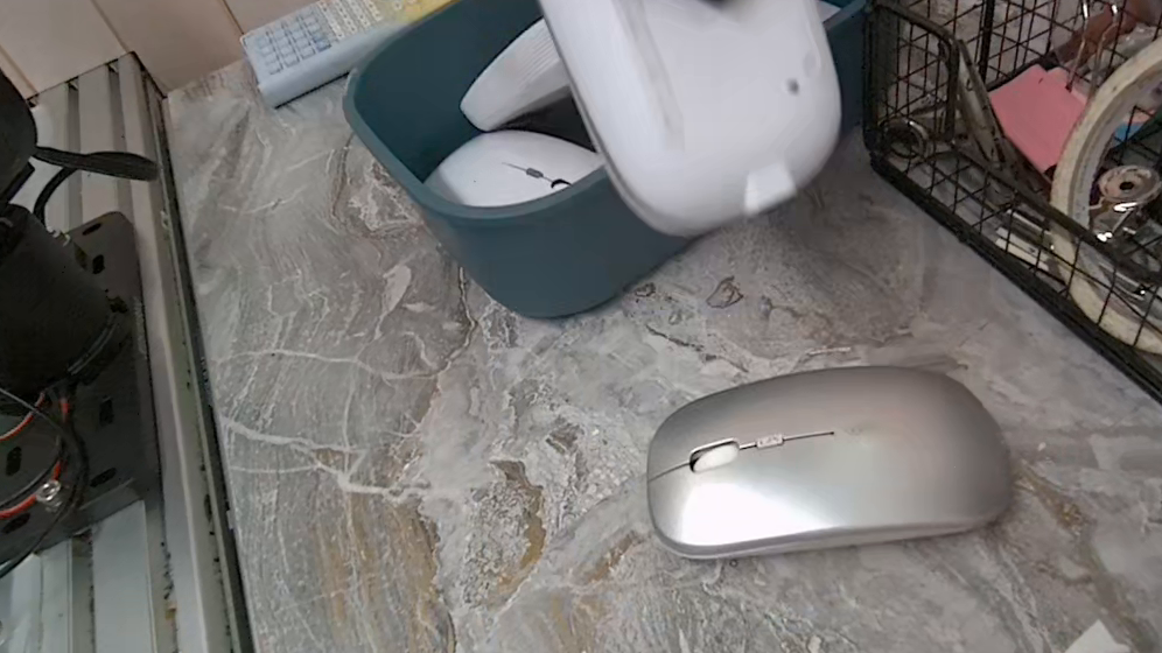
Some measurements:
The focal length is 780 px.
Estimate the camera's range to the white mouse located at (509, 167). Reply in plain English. Somewhere near 14 inches.
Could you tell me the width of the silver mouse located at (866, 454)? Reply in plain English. Best guess: 2 inches.
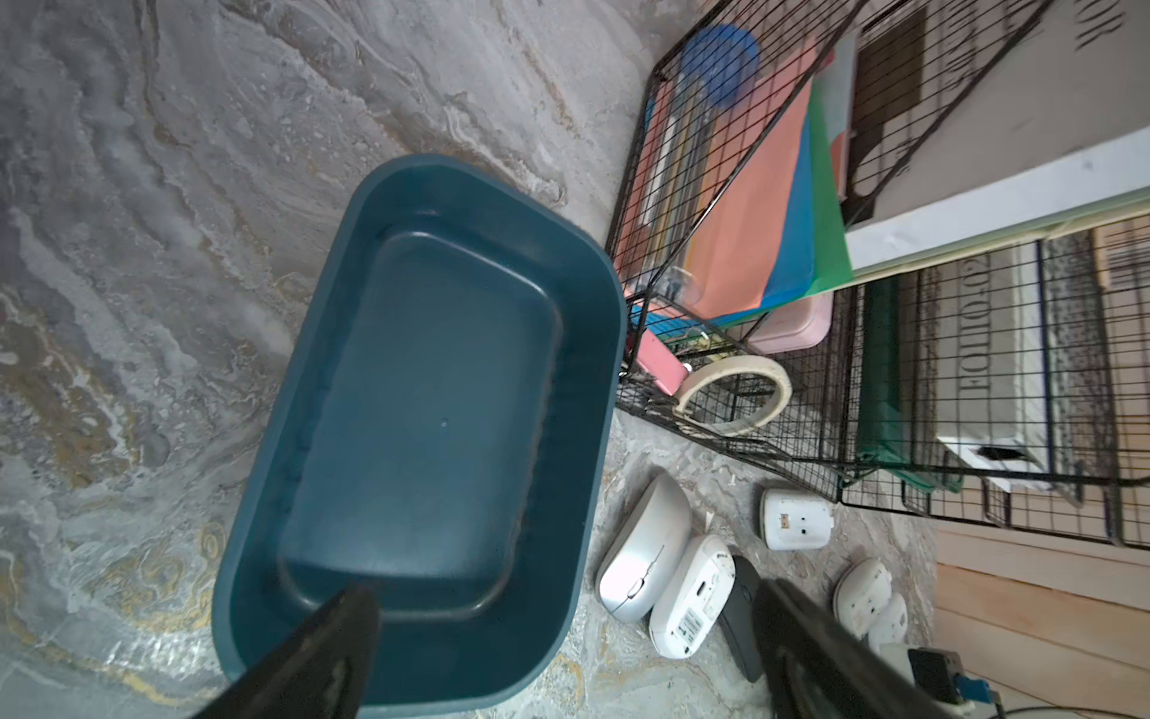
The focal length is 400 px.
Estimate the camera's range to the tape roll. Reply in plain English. Somewhere near 12 inches.
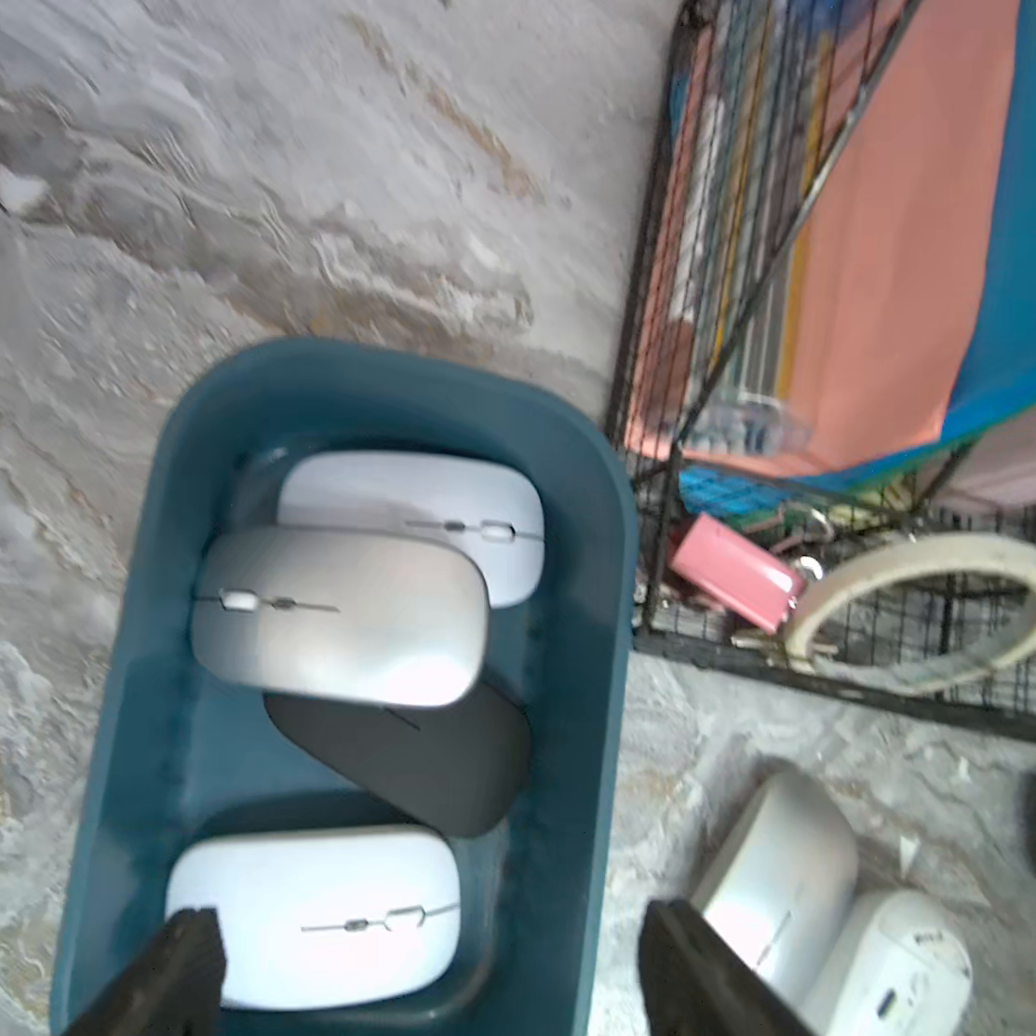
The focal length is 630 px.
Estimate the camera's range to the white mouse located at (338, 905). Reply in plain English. Somewhere near 9 inches.
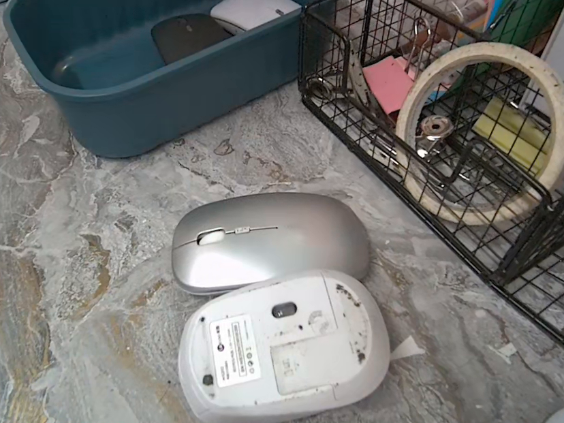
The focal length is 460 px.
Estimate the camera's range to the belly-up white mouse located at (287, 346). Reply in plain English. Somewhere near 8 inches.
